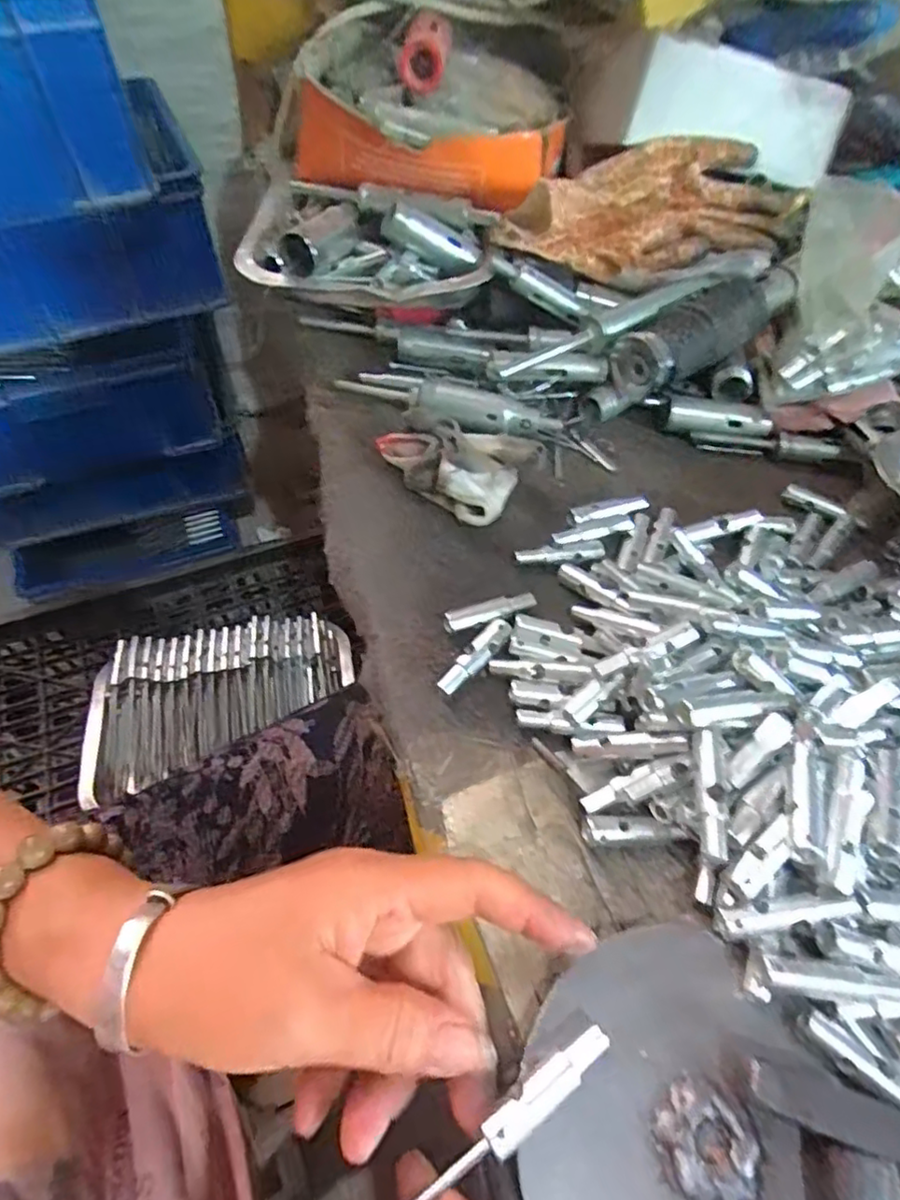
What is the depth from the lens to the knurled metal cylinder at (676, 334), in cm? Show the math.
Edges: (585, 400), (797, 285)
True size across the view ≈ 16.2 cm
Size in the image = sqrt((797 - 585)^2 + (400 - 285)^2) = 241 px
Focal length ≈ 620 px
Depth = focal length * true size / size in the image = 620 * 16.2 / 241 = 41.7 cm
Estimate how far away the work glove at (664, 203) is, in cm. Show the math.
Edges: (490, 238), (800, 198)
True size across the view ≈ 21.8 cm
Size in the image = sqrt((800 - 490)^2 + (238 - 198)^2) = 313 px
Depth = focal length * true size / size in the image = 620 * 21.8 / 313 = 43.2 cm
